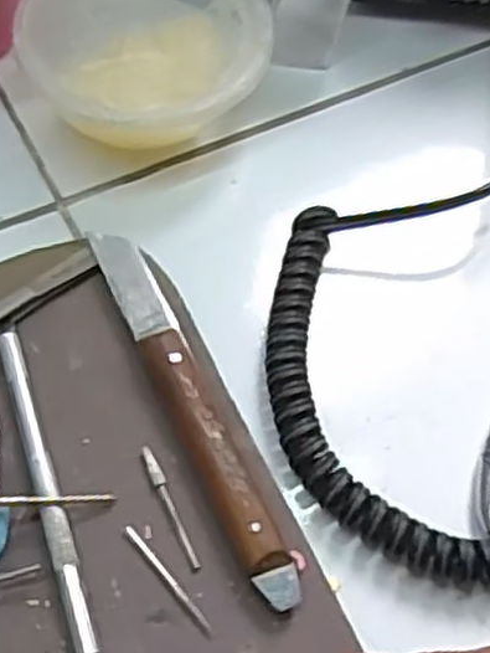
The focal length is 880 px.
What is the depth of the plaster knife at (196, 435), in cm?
30.6
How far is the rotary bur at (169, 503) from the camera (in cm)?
29.2
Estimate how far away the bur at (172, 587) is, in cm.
28.0
